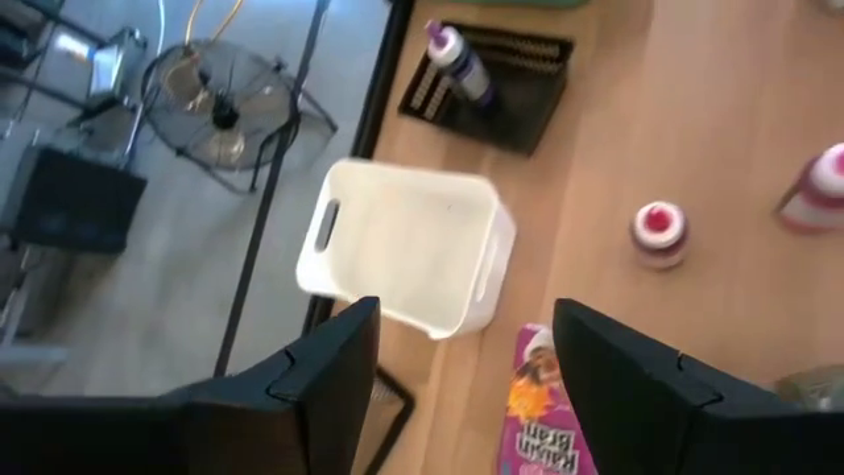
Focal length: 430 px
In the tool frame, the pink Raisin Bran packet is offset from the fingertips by 0.080 m to the right, 0.202 m down and 0.157 m forward.
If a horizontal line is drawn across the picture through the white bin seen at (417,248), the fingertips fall below it.
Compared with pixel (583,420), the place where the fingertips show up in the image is higher.
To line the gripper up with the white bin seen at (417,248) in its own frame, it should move 0.021 m to the left and 0.110 m down.
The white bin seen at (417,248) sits 0.355 m from the gripper's fingertips.
